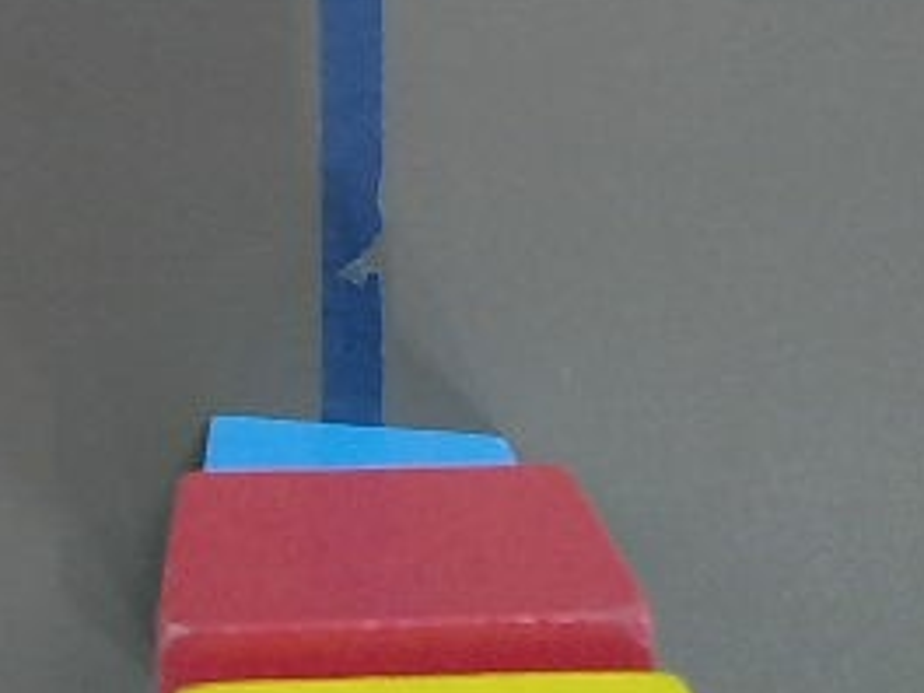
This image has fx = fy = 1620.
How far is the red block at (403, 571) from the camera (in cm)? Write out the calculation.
True size ≈ 5.2 cm
Opposite edges: (162, 593), (619, 553)
Size in pixels = √((619 − 162)² + (593 − 553)²) = 459 px
Distance = focal length × true size / size in pixels = 1620 × 5.2 / 459 = 18.4 cm
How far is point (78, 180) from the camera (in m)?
0.255
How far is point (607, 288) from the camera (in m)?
0.259
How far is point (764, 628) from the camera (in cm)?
26.6
